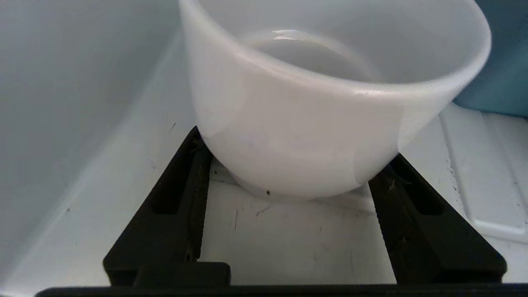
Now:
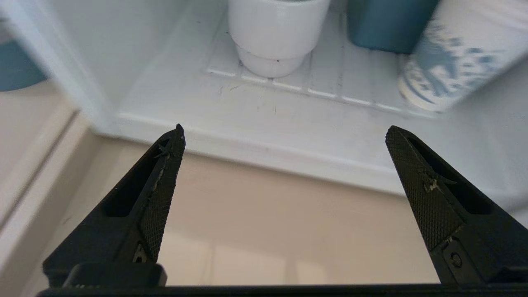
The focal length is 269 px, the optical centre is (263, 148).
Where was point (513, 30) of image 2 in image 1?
out of view
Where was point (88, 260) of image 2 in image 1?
on the gripper
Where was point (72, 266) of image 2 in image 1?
on the gripper
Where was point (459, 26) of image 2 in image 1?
out of view
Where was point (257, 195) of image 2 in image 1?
out of view
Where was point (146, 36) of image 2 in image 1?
out of view
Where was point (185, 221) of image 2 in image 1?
out of view
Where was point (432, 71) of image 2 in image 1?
out of view
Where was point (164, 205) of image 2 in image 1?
on the gripper
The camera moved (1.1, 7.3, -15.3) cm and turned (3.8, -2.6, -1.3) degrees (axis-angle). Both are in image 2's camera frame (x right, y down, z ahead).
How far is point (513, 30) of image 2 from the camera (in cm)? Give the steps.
Same point in image 1: out of view, so can't triangulate
Depth ≈ 17.0 cm
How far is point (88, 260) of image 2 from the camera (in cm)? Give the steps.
Same point in image 1: it moves with the camera, so can't triangulate
Depth ≈ 6.2 cm
